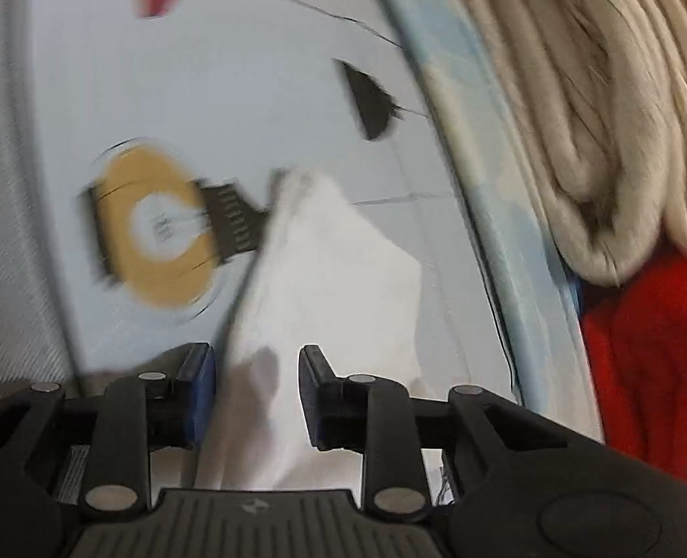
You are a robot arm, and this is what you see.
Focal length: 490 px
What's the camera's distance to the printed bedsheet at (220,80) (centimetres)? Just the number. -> 22
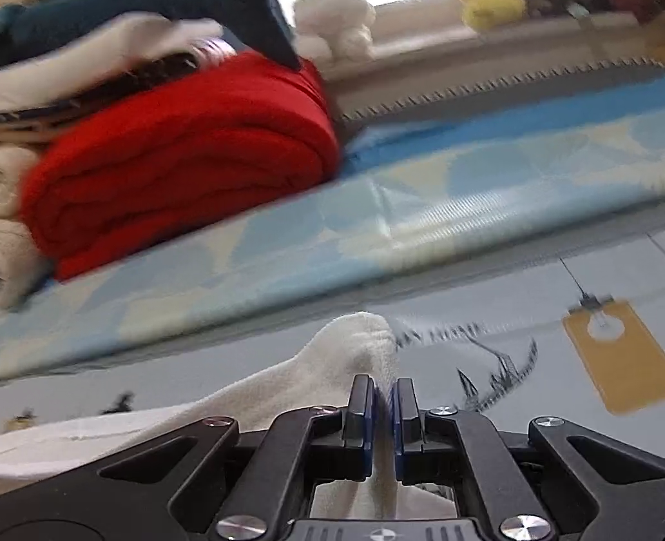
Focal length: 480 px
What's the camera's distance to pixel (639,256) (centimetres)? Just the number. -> 37
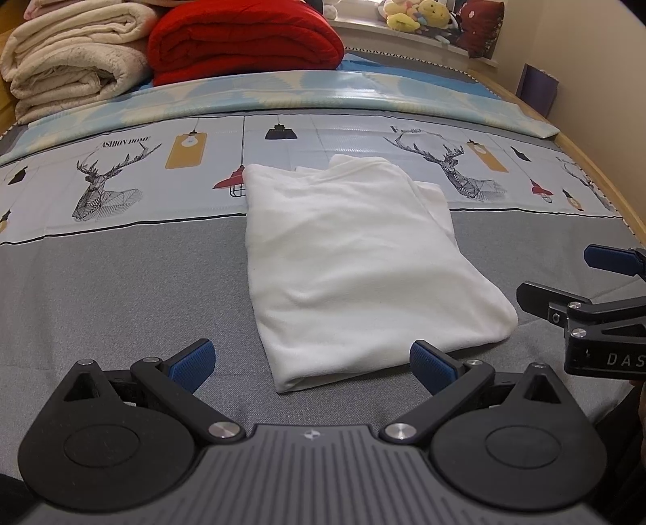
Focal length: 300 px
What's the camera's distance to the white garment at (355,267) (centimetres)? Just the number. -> 27
